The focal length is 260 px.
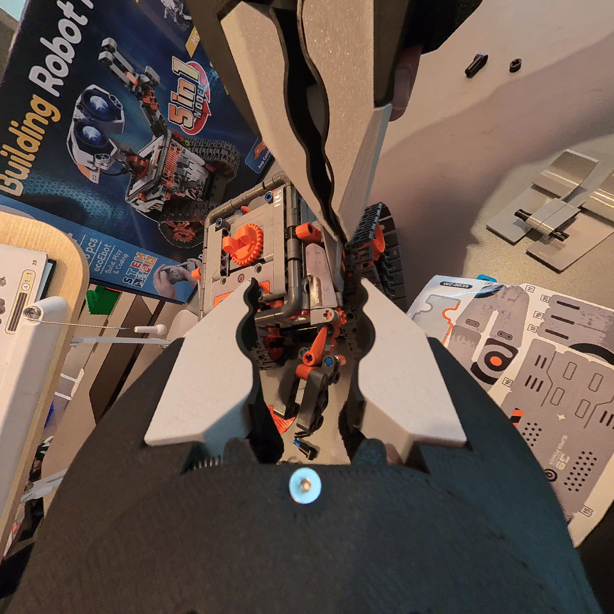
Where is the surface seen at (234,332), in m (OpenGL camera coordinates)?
(-0.026, -0.009, -0.093)

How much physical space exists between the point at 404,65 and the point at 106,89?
10.79 inches

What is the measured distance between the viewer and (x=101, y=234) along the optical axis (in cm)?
29.0

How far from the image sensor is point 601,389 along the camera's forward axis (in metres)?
0.139

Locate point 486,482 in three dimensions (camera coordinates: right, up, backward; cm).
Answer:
(3.7, -3.6, -5.3)

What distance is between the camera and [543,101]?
0.190 metres

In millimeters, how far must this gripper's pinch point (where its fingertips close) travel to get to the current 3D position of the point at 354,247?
42

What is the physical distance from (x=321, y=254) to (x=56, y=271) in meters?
0.241

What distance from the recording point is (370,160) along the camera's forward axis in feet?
0.359

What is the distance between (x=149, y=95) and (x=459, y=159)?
29.3cm

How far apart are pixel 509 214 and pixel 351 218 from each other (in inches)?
5.35

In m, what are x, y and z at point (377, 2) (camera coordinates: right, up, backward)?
(0.021, 0.091, -0.076)

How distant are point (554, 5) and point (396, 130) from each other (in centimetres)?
13.0

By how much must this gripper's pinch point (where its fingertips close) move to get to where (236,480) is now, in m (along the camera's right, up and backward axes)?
(-0.014, -0.049, 0.102)

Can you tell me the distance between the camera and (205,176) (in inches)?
12.39

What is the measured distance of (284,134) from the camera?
0.380ft

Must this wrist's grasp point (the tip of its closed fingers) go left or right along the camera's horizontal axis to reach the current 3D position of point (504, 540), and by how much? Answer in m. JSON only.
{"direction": "right", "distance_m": 0.033}

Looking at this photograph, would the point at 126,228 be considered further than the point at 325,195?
Yes

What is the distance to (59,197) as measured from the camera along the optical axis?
25.5cm

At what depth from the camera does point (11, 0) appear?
3.842m

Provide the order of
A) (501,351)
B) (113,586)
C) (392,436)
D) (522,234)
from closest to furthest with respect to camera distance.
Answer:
(113,586) → (392,436) → (501,351) → (522,234)

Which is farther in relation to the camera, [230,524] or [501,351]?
[501,351]

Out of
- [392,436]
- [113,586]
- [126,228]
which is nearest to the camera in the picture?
[113,586]

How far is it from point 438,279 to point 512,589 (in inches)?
7.35

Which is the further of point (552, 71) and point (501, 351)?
point (552, 71)

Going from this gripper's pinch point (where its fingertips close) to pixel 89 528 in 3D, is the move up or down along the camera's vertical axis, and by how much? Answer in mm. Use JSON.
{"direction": "down", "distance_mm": 56}

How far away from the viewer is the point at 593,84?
0.574 feet
